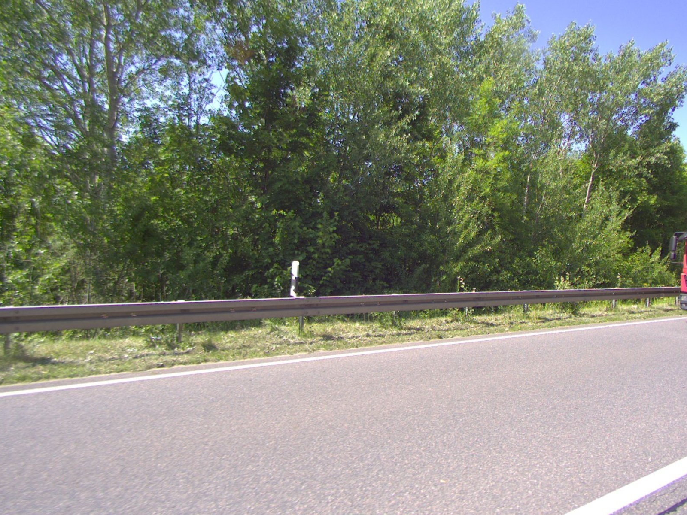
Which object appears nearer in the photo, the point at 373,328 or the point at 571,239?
the point at 373,328

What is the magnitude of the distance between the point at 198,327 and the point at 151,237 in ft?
8.11

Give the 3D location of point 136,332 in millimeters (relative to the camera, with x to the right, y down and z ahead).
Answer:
(-3657, 1273, 7651)

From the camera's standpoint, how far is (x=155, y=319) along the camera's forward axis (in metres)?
5.98

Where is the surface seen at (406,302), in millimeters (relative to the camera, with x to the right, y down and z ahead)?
(1214, 839, 8094)

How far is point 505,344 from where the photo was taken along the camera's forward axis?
280 inches

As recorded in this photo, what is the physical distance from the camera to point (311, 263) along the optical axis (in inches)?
409

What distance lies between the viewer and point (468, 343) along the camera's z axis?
712cm

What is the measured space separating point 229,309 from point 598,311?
9.79 m

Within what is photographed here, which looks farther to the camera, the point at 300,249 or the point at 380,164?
the point at 380,164

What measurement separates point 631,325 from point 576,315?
1.23m

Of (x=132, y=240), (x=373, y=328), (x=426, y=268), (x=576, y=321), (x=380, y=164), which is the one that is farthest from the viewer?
(x=426, y=268)

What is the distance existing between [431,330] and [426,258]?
16.2 ft

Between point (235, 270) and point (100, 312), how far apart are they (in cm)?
531

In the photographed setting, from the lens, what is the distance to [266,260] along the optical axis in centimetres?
1028

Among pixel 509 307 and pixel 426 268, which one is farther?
pixel 426 268

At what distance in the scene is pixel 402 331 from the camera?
26.0ft

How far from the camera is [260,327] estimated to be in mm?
7472

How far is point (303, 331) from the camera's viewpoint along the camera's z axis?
24.1 feet

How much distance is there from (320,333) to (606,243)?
14124 mm

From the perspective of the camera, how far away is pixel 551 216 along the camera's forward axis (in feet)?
51.3

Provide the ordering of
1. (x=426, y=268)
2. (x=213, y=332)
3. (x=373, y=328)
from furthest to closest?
(x=426, y=268) > (x=373, y=328) > (x=213, y=332)

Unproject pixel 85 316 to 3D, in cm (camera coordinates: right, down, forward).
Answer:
(-333, 73, 561)
